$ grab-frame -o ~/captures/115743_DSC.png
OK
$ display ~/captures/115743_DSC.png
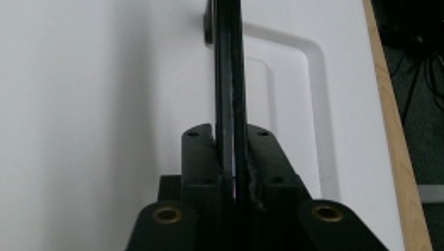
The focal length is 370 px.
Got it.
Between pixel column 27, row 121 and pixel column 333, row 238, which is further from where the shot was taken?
pixel column 27, row 121
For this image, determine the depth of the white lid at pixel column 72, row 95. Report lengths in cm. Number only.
16.0
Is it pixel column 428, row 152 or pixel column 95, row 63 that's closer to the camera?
pixel column 95, row 63
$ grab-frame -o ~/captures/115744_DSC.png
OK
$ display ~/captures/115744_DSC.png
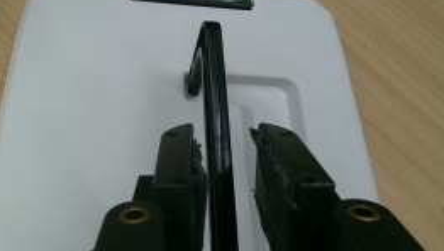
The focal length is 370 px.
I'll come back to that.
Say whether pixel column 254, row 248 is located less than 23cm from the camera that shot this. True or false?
True
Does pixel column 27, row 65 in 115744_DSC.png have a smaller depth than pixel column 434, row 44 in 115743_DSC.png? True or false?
True
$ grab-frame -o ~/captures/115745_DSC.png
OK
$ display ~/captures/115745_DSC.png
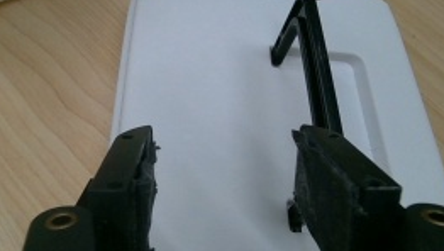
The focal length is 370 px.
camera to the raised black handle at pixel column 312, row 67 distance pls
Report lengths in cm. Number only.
16.9
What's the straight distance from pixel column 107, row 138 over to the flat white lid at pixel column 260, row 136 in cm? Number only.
8.4
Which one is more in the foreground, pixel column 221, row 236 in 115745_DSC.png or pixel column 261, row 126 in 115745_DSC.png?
pixel column 221, row 236 in 115745_DSC.png
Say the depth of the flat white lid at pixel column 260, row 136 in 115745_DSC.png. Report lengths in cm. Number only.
19.3
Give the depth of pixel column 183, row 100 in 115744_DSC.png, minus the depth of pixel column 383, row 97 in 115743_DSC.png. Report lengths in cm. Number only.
-27.7
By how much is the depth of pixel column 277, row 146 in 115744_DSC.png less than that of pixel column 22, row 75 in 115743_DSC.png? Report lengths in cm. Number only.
5.9
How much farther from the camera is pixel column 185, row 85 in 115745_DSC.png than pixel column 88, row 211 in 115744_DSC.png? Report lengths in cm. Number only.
5.2
